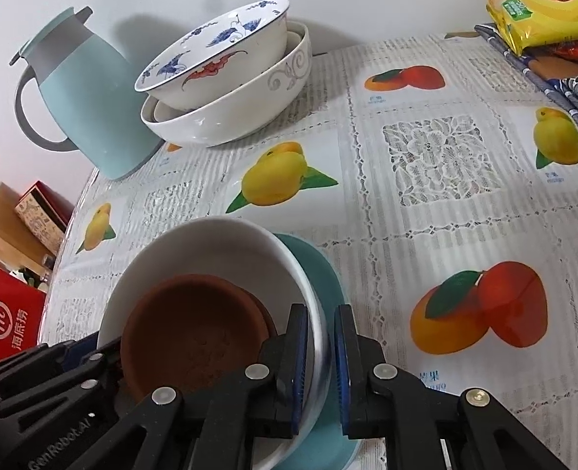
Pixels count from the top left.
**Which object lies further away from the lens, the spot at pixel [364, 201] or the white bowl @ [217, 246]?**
the spot at pixel [364, 201]

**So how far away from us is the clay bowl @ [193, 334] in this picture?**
Somewhere near 0.136 metres.

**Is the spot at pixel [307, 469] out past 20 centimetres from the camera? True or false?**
False

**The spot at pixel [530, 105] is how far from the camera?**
About 0.188 metres from the camera.

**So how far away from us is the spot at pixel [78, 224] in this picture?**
Roughly 0.356 metres from the viewpoint.

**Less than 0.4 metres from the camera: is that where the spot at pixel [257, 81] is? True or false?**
True

